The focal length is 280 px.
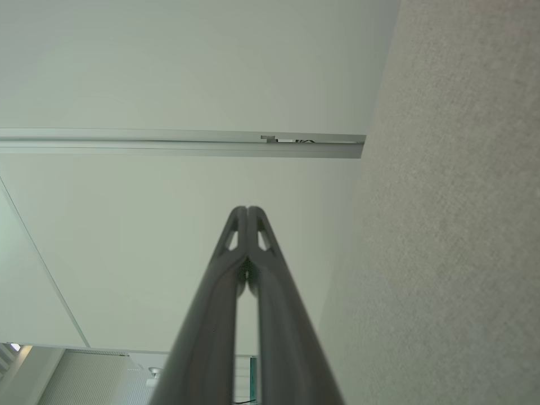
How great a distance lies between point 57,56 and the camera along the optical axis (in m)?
0.599

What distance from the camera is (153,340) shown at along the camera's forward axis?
1.235 metres

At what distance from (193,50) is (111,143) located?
0.333m

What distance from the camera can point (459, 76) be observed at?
0.659 feet

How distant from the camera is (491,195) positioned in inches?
6.76

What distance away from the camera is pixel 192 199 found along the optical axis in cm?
80.9

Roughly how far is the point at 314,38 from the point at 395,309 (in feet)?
1.752

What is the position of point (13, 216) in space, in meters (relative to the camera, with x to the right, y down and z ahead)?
(-0.860, 0.047, 0.853)

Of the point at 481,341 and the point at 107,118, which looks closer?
the point at 481,341

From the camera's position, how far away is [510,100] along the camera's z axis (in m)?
0.159

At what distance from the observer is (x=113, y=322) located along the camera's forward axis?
3.871 feet

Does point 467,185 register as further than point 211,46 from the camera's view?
No

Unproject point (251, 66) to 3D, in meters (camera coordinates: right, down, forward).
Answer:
(-0.041, -0.299, 0.607)

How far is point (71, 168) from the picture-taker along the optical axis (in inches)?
29.83

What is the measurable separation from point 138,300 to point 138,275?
0.498 ft

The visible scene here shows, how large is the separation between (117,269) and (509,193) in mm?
1115

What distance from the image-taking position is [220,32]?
0.570 m

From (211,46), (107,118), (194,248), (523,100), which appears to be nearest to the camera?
(523,100)

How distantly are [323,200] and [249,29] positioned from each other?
0.467 metres

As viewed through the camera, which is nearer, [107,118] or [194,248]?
[107,118]

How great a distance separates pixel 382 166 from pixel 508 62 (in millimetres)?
175

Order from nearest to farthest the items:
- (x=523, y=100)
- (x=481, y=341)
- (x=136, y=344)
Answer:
(x=523, y=100) < (x=481, y=341) < (x=136, y=344)

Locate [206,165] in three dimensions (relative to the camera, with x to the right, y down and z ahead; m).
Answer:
(-0.175, -0.101, 0.744)
